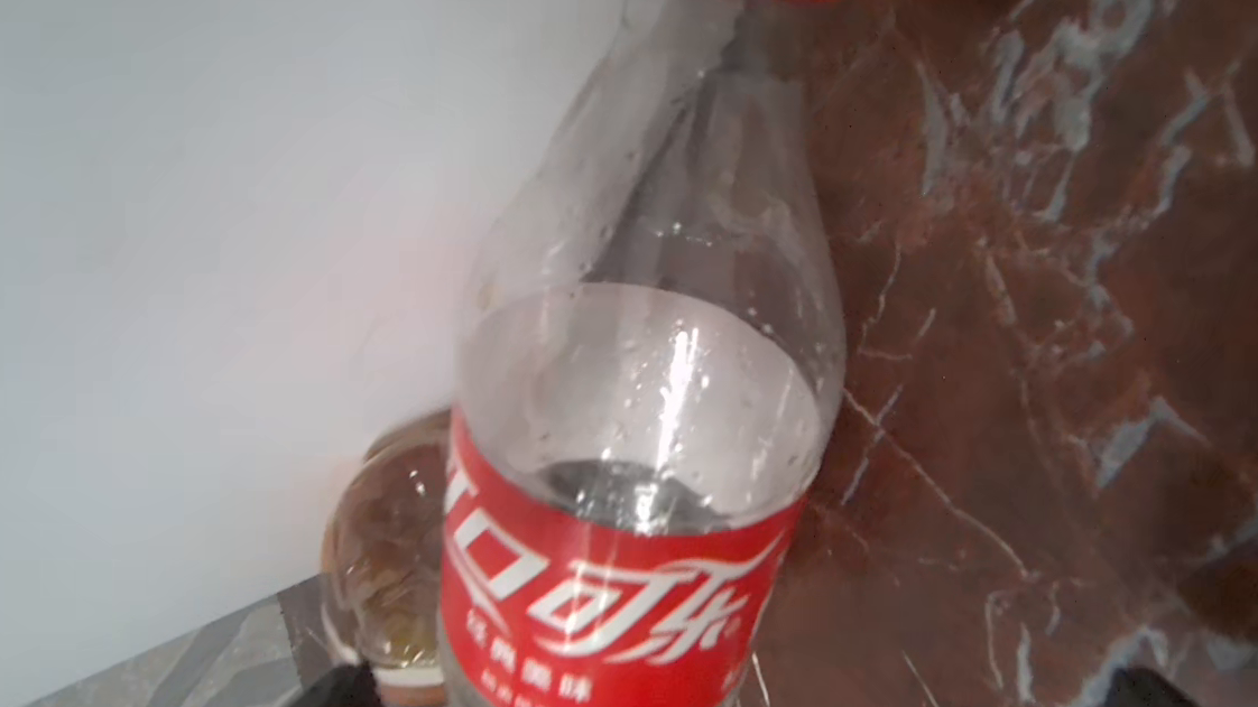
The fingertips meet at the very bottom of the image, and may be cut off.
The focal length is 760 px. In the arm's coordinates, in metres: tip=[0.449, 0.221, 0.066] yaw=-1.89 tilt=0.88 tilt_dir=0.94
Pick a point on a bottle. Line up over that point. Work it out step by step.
Bottle: at (664, 485)
Spot straight below the gripper: (949, 542)
Offset right in the image ≈ -0.016 m
Offset up in the image ≈ 0.021 m
Image right, in the arm's axes = (cos(yaw), sin(yaw)) = (cos(-1.89), sin(-1.89)) = (-0.314, -0.949)
Image up, in the arm's axes = (-sin(yaw), cos(yaw)) = (0.949, -0.314)
Move = offset right * image right + offset up * image up = -0.016 * (-0.314, -0.949) + 0.021 * (0.949, -0.314) = (0.025, 0.009) m
Goal = tip + move = (0.449, 0.221) + (0.025, 0.009) = (0.474, 0.230) m
Length of the move = sqrt(0.025^2 + 0.009^2) = 0.027 m
Lined up before the move (within 0.02 m)? 0.027 >= 0.02, so no
